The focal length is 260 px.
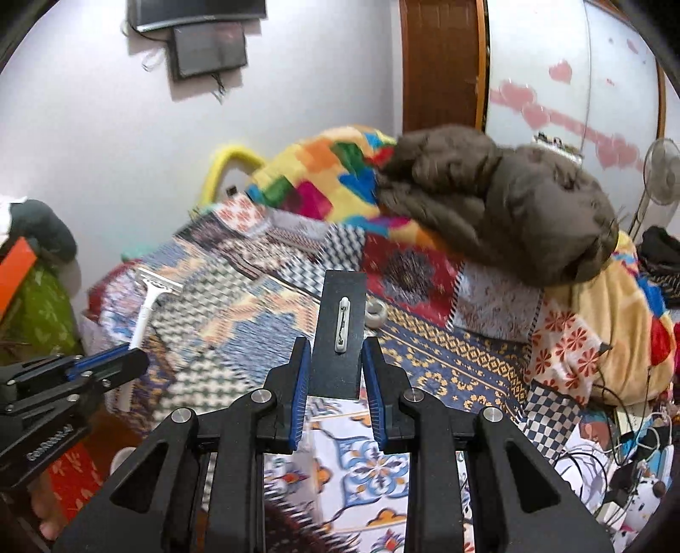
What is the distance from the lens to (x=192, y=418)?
0.214 ft

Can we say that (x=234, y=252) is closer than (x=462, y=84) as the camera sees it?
Yes

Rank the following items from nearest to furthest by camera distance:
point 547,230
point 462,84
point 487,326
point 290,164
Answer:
point 547,230, point 487,326, point 290,164, point 462,84

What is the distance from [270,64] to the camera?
3.604 feet

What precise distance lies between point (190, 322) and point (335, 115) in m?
1.876

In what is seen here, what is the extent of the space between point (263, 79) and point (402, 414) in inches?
64.47

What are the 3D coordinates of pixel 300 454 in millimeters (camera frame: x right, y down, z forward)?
(-36, 198, 252)

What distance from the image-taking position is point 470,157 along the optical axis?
0.366m

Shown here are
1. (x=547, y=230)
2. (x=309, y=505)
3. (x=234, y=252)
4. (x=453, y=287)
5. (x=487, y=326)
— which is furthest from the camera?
(x=234, y=252)

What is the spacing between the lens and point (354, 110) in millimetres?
1843

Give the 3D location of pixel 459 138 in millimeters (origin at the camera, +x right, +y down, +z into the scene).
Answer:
(316, -352, 525)

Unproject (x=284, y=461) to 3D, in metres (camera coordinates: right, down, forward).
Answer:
(-0.055, 0.206, 0.245)

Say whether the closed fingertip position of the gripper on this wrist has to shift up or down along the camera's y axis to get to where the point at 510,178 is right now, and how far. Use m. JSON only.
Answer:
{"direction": "up", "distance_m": 0.182}

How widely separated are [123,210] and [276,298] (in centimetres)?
101.7

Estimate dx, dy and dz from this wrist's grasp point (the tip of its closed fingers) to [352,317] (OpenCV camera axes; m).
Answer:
(0.009, -0.018, 0.005)

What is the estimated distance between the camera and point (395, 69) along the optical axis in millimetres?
1972

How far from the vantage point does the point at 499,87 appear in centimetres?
114.9

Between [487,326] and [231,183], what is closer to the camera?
[487,326]

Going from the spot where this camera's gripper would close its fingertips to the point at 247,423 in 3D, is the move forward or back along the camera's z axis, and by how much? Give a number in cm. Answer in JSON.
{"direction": "back", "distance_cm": 6.3}

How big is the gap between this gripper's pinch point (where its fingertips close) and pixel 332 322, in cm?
1.6

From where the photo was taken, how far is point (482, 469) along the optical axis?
52 mm

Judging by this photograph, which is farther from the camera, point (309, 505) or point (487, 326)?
point (487, 326)

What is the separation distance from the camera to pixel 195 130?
996 millimetres

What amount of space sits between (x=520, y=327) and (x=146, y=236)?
1419 millimetres

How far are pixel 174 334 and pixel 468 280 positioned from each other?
1.679 feet

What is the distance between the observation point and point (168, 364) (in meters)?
0.344

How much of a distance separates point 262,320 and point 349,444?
0.232 m
